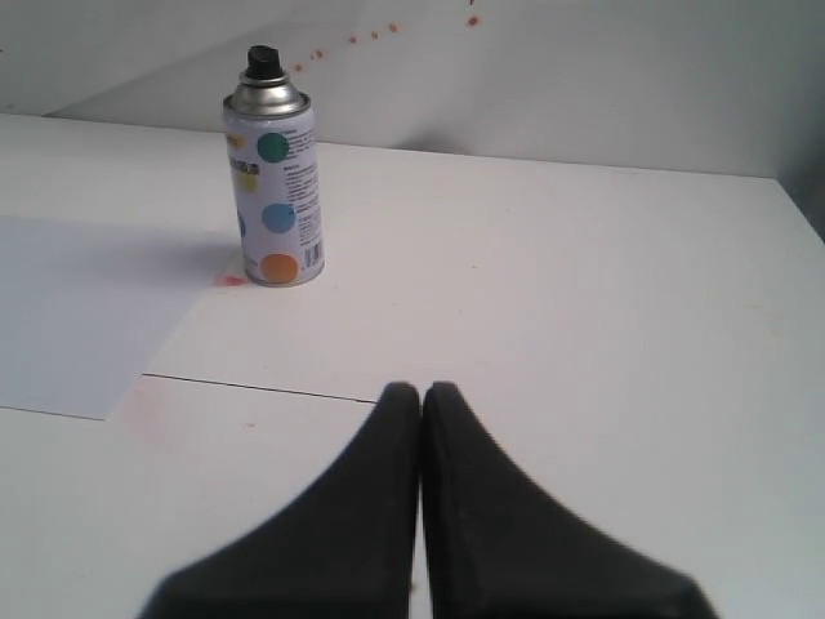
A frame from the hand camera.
check: width of the spray can located at (272, 195) < 0.034 m?
(A) No
(B) Yes
(A)
How long would a straight line from the spray can located at (272, 195) to the paper located at (79, 311) be?
(A) 0.045 m
(B) 0.159 m
(C) 0.085 m
(B)
